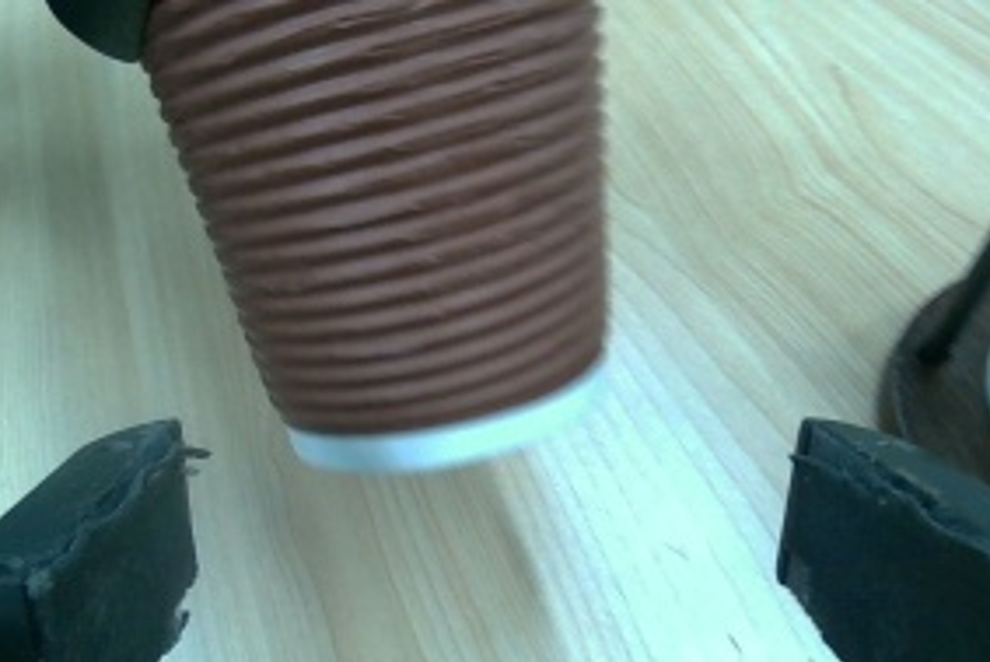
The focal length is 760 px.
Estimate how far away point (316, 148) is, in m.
0.10
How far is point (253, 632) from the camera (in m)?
0.20
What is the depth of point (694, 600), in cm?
18.6
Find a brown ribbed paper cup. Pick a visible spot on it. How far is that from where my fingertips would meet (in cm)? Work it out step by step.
Where the fingertips would meet: pixel (484, 464), depth ≈ 11.2 cm
Brown ribbed paper cup: pixel (383, 120), depth ≈ 9.8 cm
Ahead = object depth − fingertip depth = 9.8 − 11.2 = -1.4 cm
Right of the fingertips ≈ -1.4 cm
Down from the fingertips ≈ -4.5 cm
Total distance = √(ahead² + right² + down²) = √((-1.4)² + (-1.4)² + (-4.5)²) = 4.9 cm
